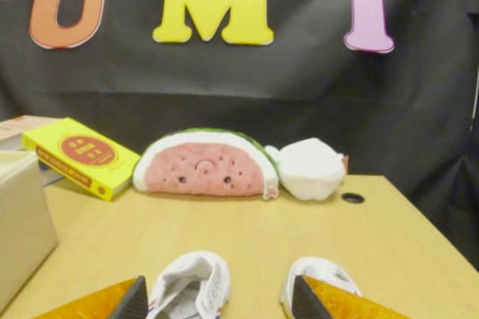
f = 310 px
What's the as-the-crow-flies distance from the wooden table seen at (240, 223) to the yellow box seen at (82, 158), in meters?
approx 0.370 meters
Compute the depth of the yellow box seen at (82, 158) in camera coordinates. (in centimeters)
About 60.5 centimeters from the camera.
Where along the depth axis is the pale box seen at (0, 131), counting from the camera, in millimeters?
The camera is 602 millimeters from the pale box seen at (0, 131).
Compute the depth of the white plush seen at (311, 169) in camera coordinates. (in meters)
0.594 meters or so.
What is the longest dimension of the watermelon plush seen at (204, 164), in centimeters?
Estimated 27.3 centimeters.
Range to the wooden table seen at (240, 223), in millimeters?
The camera is 520 millimeters from the wooden table seen at (240, 223).
